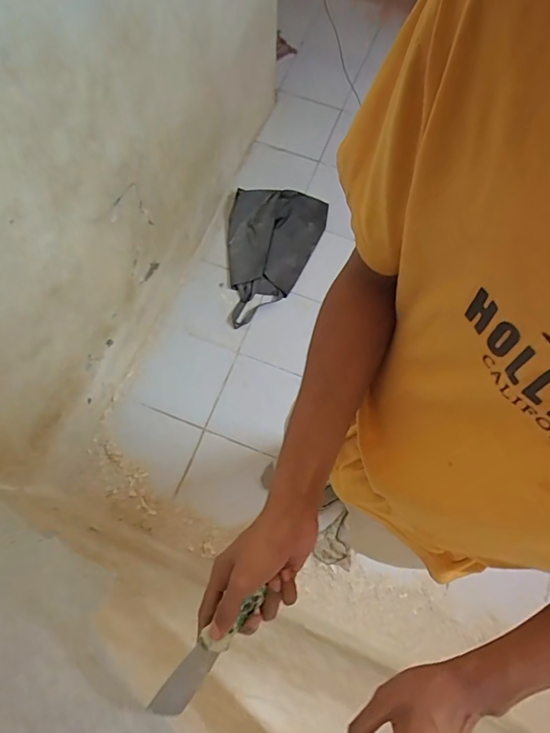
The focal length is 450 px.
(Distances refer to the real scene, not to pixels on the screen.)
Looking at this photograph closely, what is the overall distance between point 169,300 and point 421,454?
4.391ft

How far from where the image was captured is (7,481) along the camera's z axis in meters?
1.138

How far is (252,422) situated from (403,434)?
3.775 feet

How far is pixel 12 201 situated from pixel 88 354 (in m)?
0.550

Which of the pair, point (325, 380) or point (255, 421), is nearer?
point (325, 380)

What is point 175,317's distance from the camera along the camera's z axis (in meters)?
1.591

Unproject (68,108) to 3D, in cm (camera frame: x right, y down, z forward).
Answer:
(-39.4, -49.2, 85.4)

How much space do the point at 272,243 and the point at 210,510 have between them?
990 millimetres

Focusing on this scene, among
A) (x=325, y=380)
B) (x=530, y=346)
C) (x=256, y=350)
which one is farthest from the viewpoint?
(x=256, y=350)

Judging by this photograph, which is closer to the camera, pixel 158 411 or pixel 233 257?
pixel 158 411

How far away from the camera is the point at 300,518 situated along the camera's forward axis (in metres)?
0.406

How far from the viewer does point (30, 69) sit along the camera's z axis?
31.52 inches

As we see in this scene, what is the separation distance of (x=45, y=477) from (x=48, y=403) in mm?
310

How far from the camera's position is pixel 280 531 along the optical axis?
39.6cm

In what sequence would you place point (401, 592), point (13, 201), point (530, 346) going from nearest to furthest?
point (530, 346) → point (13, 201) → point (401, 592)

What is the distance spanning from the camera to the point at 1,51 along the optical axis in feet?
2.352

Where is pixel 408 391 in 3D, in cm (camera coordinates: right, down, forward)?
(12.3, 2.3, 41.1)

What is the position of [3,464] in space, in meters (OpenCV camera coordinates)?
(-0.673, 0.244, 1.109)

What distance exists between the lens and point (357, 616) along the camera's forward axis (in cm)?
136.4

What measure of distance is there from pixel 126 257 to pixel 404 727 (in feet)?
4.007

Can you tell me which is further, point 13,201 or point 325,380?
point 13,201

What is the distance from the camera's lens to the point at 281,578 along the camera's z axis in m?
0.413

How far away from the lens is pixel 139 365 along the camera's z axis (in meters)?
1.575
